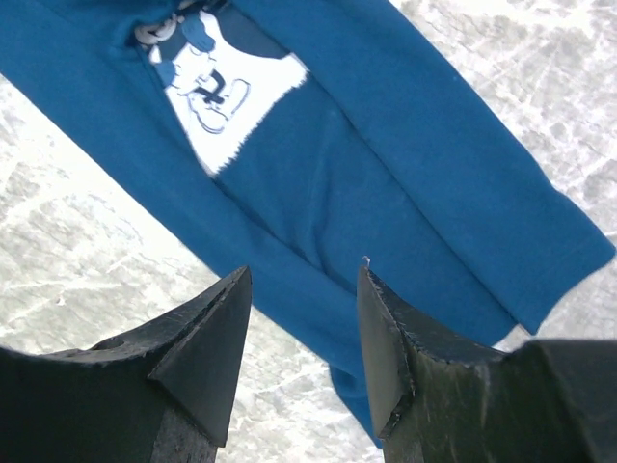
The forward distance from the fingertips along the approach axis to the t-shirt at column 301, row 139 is 15.9 cm.
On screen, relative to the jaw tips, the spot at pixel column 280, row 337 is lower.
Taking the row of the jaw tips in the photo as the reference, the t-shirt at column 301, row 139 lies above it.
